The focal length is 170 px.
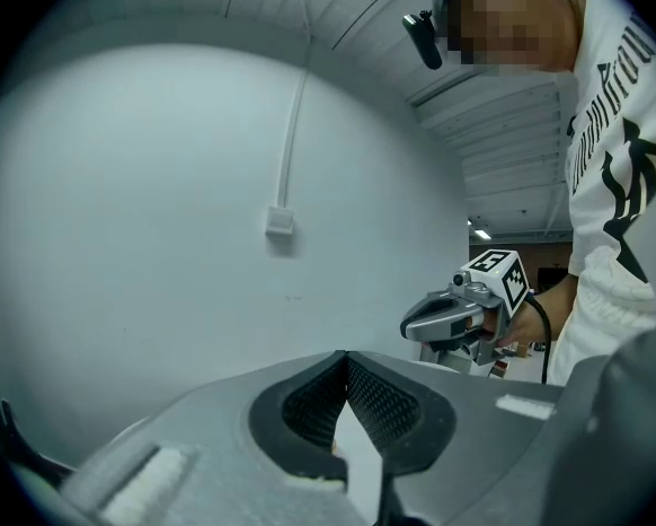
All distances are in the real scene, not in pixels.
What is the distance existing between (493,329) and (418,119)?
1.713 metres

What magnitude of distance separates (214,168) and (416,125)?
4.882 feet

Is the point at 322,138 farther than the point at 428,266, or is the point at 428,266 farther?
the point at 428,266

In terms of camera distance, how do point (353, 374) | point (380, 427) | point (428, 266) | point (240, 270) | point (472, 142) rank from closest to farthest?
point (380, 427)
point (353, 374)
point (240, 270)
point (428, 266)
point (472, 142)

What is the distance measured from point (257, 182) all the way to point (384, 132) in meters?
0.853

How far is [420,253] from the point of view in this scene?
1.036 meters

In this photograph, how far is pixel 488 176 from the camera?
175.4cm

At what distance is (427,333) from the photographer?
168 millimetres

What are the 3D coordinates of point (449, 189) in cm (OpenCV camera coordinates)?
(112.9, -71.6, 131.7)

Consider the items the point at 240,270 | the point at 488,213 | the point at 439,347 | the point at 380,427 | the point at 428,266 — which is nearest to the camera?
the point at 380,427

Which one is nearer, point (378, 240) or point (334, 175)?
point (334, 175)

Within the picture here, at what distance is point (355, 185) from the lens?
2.498 ft

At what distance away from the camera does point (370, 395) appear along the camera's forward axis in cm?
7.0

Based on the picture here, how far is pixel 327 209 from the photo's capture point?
690 mm

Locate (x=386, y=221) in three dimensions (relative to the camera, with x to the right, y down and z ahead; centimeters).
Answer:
(30.6, -22.2, 86.1)

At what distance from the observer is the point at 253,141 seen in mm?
539

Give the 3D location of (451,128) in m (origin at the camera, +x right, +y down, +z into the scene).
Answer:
(1.220, -1.403, 1.221)

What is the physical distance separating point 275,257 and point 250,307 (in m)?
0.192

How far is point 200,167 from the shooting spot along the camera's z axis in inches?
18.14

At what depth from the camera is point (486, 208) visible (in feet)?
8.958

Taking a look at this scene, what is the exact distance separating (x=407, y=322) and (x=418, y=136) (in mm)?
1551

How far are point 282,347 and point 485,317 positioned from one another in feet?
2.061

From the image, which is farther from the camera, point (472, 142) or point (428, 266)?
point (472, 142)
